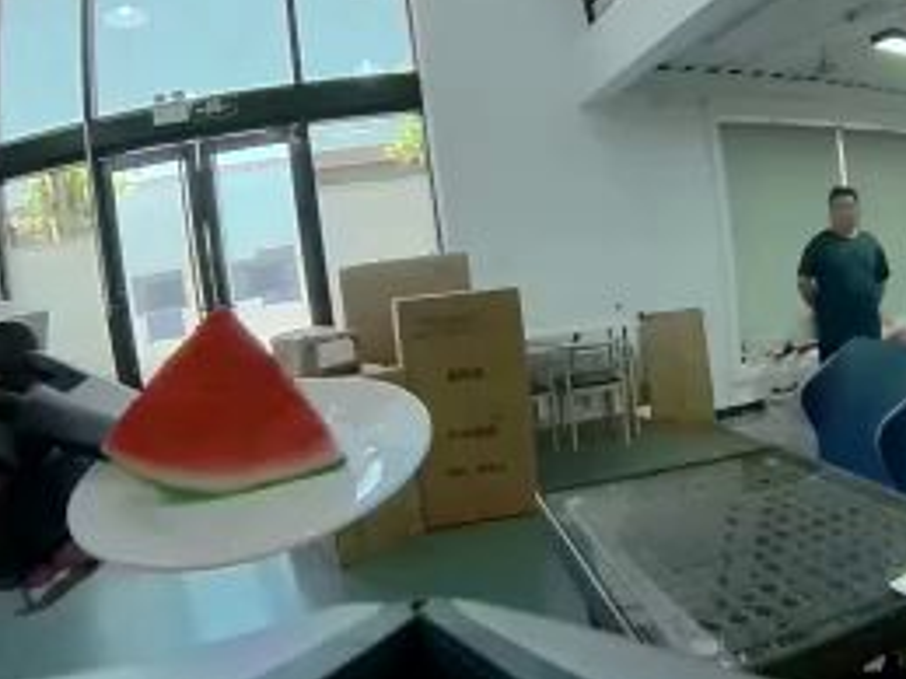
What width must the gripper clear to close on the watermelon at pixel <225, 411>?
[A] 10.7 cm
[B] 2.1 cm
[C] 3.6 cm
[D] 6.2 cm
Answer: [D] 6.2 cm
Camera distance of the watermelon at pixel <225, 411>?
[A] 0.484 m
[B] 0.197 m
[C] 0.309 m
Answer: [B] 0.197 m
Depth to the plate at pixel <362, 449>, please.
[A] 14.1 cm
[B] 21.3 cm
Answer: [B] 21.3 cm
